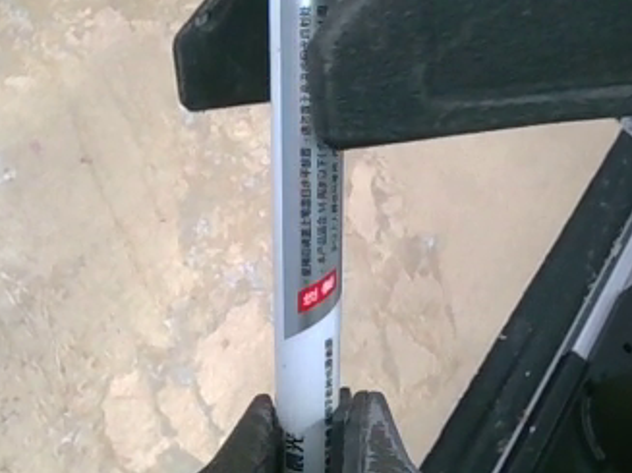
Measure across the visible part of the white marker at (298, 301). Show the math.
Physical size ~ 1.0 cm
Opposite edges: (273, 301), (341, 301)
Size in the image = 341 - 273 = 68 px
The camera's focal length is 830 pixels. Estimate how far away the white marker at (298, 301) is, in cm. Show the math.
Distance from the camera = focal length * physical size / size in the image = 830 * 1.0 / 68 = 12.2 cm
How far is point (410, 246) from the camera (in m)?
0.459
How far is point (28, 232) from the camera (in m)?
0.370
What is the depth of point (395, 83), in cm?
10.6
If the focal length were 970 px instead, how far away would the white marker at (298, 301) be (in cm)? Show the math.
Distance from the camera = focal length * physical size / size in the image = 970 * 1.0 / 68 = 14.3 cm
